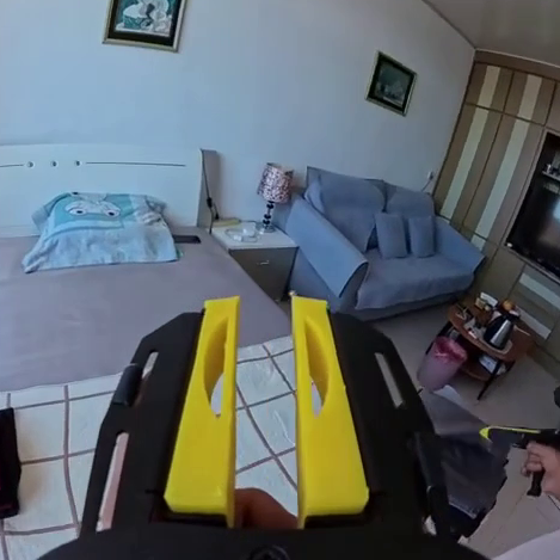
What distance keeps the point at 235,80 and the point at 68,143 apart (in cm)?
173.4

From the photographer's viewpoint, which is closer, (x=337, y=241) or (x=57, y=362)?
(x=57, y=362)

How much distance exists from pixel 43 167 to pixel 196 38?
183.4cm

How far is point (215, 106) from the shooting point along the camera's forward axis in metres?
3.094

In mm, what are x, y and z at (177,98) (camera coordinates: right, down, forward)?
(-949, -1746, 2854)

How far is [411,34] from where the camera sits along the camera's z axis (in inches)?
153.74

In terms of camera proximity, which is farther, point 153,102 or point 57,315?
point 153,102

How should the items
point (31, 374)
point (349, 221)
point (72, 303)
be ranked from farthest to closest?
point (349, 221) → point (72, 303) → point (31, 374)

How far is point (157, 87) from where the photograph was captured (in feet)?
8.869

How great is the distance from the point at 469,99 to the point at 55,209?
253.71 inches

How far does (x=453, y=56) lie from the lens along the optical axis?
177.45 inches

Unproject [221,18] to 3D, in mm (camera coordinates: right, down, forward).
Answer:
(-517, -2551, 2670)

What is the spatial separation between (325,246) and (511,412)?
2980 millimetres

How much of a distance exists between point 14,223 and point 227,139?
224.3 centimetres

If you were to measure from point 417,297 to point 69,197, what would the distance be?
13.383ft

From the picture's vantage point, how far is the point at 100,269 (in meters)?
2.250

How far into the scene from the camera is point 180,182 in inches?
124.41

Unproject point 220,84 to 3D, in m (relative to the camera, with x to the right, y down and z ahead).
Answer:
(-0.565, -1.960, 3.003)

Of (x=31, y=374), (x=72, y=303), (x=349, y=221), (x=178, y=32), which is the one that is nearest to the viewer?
(x=31, y=374)

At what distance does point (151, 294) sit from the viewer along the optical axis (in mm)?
2107

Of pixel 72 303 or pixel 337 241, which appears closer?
pixel 72 303

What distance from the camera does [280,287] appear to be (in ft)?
13.102

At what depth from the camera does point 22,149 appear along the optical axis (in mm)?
2228
